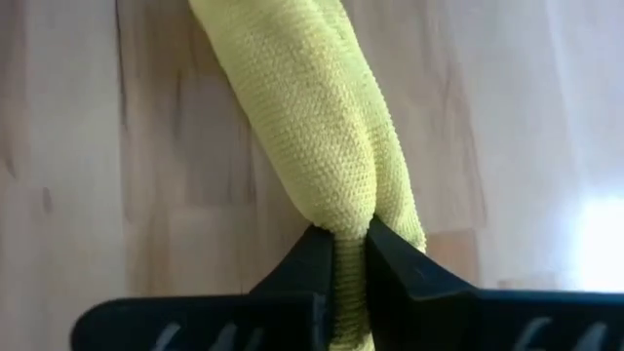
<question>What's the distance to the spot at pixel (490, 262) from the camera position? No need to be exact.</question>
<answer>10 cm, roughly.</answer>
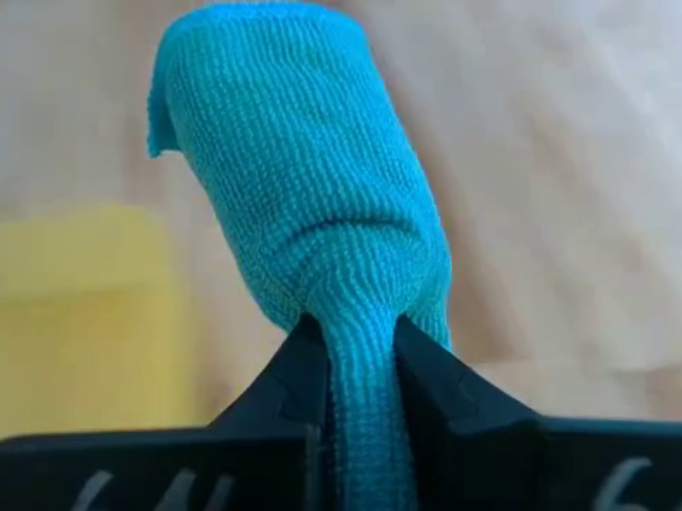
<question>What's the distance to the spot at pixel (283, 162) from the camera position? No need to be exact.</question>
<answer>10 cm, roughly.</answer>
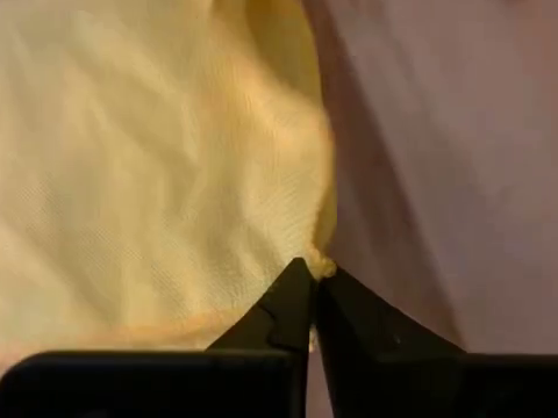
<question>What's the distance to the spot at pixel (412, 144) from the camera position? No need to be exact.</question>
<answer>13 cm, roughly.</answer>
